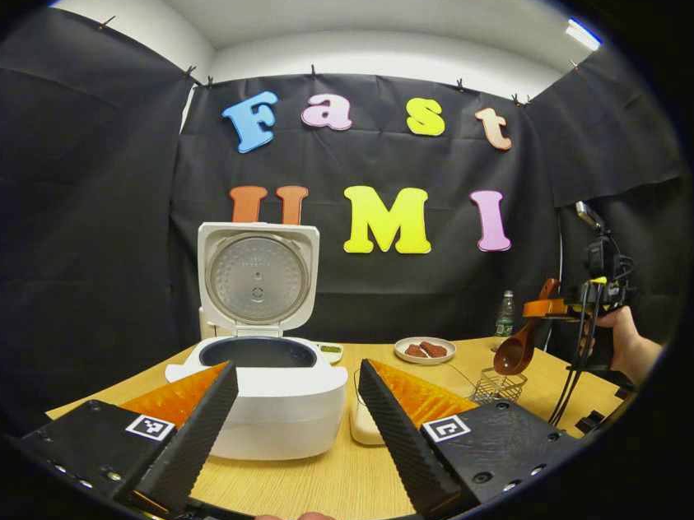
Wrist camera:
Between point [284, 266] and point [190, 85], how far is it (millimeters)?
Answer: approx. 1171 mm
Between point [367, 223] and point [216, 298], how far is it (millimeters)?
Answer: approx. 655 mm
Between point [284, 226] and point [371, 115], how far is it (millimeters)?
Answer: approx. 833 mm
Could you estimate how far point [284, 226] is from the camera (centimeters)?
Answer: approx. 45.8 cm
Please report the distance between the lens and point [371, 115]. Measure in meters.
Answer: approx. 0.959 m
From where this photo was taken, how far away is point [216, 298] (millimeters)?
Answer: approx. 459 mm
